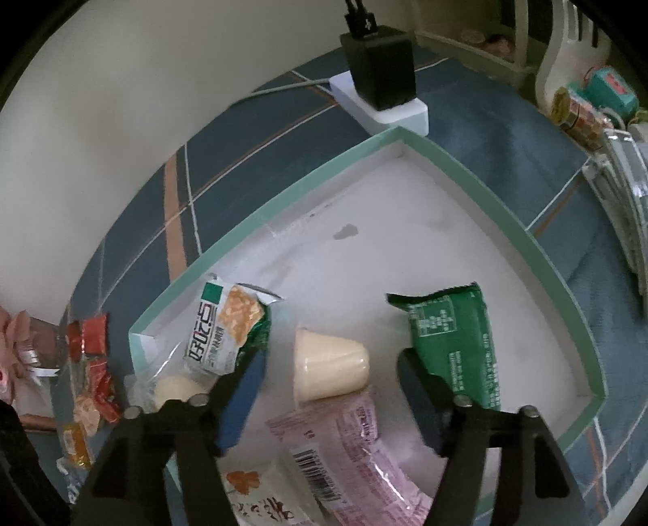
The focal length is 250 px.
What distance is pixel <290, 289> from the camera at? (in inches) Answer in JSON.
Answer:
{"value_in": 6.5}
pixel <171, 382> or pixel <179, 283> nearer to camera
Answer in JSON.
Answer:
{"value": "pixel <171, 382>"}
Going by depth from the camera, is pixel <146, 175> the nearer one relative to pixel <444, 119>? Answer in JSON.
Answer:
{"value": false}
I'd like the distance from the camera to pixel <356, 406>. (in inches) Answer in JSON.
Answer:
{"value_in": 4.3}
How much distance lies between pixel <444, 119> and pixel <531, 219>, point to point? (in inches) Answer in JSON.
Answer:
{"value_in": 4.7}
